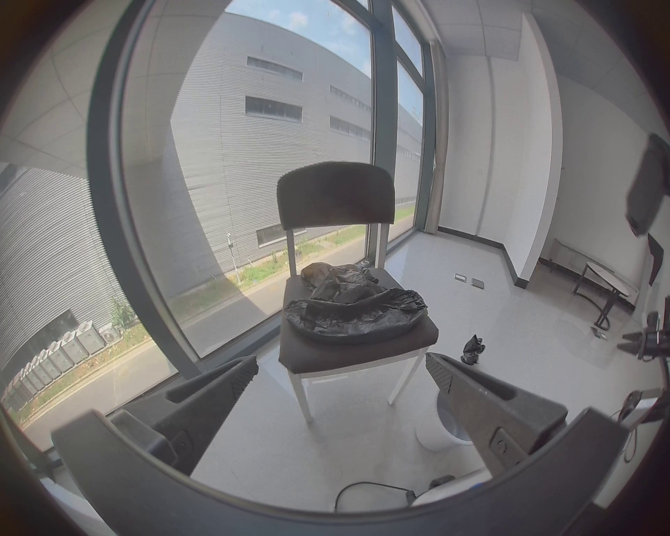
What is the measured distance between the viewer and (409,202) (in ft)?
7.277

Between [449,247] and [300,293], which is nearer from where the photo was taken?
[300,293]

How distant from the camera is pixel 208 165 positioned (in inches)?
20.02

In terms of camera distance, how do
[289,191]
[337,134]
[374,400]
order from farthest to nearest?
[337,134]
[374,400]
[289,191]

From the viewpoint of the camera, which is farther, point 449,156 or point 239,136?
point 449,156

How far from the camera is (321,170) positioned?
50.5 cm

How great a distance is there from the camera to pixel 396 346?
1.179ft

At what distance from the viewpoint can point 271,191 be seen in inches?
29.60

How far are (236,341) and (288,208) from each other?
0.686 meters

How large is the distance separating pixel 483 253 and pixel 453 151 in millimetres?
1544

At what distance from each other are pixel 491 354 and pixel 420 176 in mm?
2426

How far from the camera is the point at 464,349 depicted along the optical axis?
0.704m

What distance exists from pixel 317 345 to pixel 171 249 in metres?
0.593

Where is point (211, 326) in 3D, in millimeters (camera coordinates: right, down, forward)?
(-555, 258, 687)

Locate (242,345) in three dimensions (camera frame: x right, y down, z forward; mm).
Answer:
(-443, 363, 761)

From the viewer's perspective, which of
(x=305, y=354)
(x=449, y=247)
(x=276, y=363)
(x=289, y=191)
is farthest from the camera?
(x=449, y=247)

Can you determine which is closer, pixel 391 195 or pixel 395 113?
pixel 391 195

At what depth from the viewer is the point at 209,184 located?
53.7 cm

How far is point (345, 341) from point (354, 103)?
139.3cm

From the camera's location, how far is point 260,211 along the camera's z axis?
0.746 metres

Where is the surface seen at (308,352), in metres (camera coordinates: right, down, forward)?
(-0.055, 0.170, 0.346)

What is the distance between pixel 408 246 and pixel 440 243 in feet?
1.849

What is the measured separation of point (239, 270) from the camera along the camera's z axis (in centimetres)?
74.4
